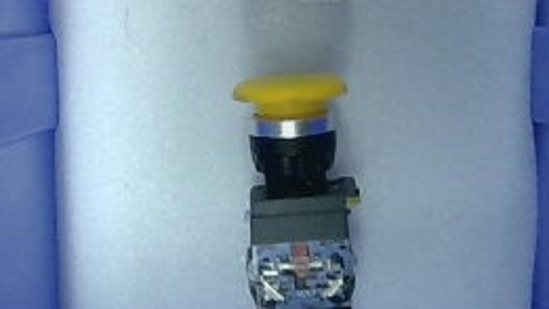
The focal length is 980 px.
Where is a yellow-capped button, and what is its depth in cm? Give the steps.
Pixel: (282, 97)
Opposite edges: (234, 96), (333, 96)
Span in the image = 333 - 234 = 99 px
Real span ~ 3.3 cm
Depth = focal length * real span / span in the image = 980 * 3.3 / 99 = 32.7 cm
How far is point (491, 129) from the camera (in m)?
0.348
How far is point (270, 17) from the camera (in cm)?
34.4
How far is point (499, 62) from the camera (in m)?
0.345
